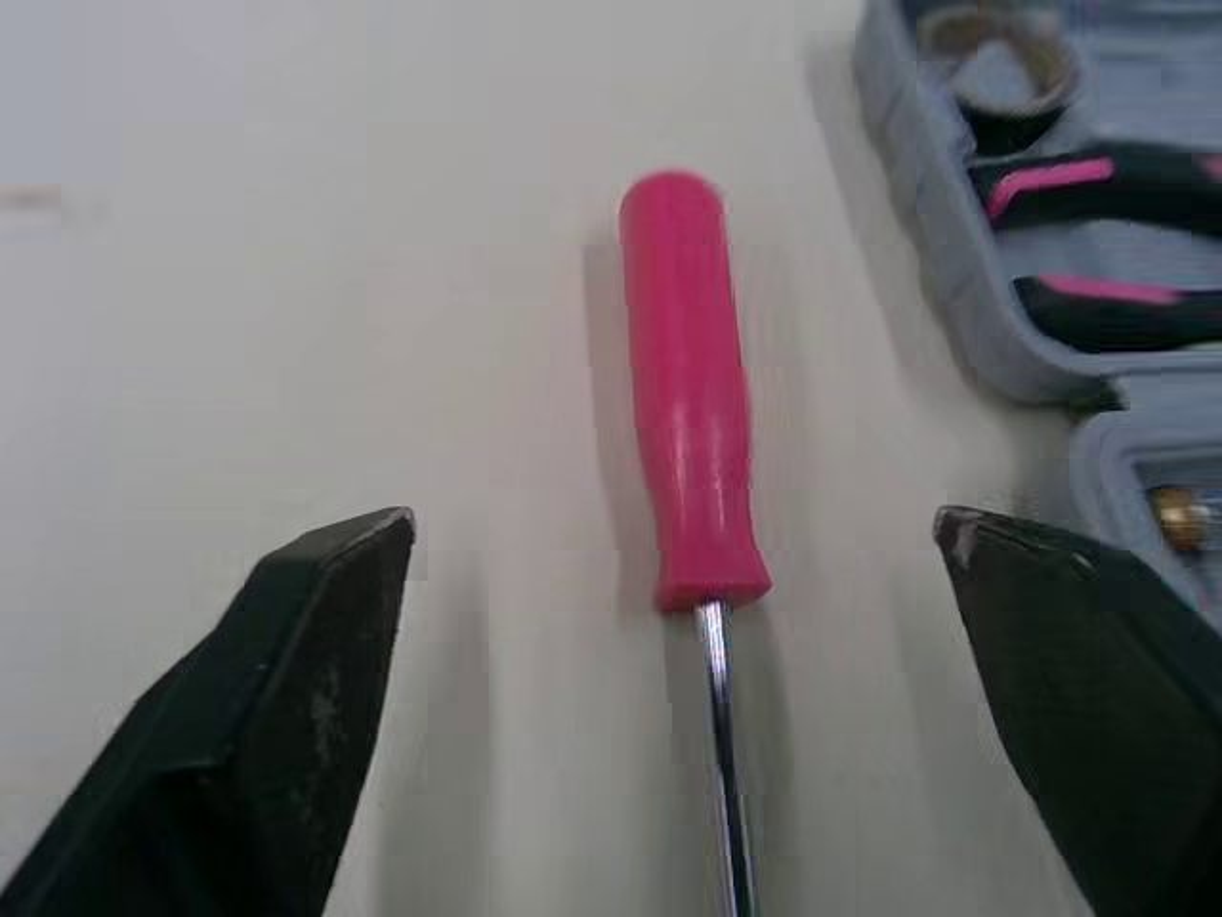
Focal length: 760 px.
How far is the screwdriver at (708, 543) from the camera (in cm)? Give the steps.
Actual size ≈ 1.6 cm
Opposite edges: (661, 549), (753, 539)
Apparent size = √((753 - 661)² + (549 - 539)²) = 93 px
Distance = focal length × actual size / apparent size = 760 × 1.6 / 93 = 13.1 cm
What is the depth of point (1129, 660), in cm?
6.5
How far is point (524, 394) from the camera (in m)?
0.153
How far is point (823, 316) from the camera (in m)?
0.168
